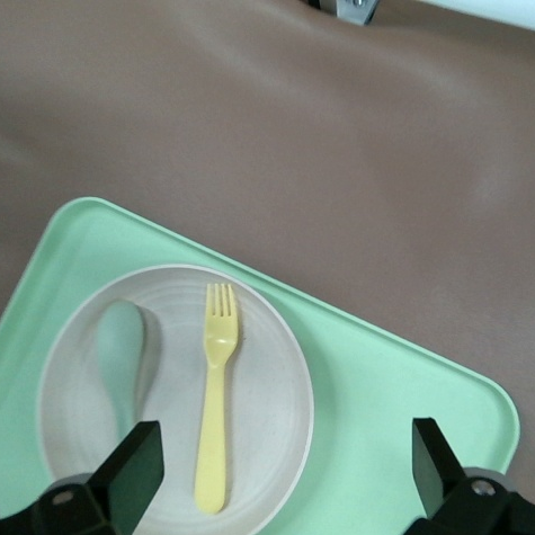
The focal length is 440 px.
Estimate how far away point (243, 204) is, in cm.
33.7
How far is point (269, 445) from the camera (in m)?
0.307
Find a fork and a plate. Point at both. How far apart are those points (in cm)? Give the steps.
Fork: at (220, 318), depth ~ 31.8 cm
Plate: at (270, 408), depth ~ 31.1 cm
Gap in the image plane ~ 7.4 cm
Depth gap = 31.8 - 31.1 = 0.7 cm
Distance = sqrt(gap in the image plane**2 + depth gap**2) = sqrt(7.4**2 + 0.7**2) = 7.4 cm
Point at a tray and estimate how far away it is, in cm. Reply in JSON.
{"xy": [375, 380], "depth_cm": 30.6}
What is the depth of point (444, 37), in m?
0.335
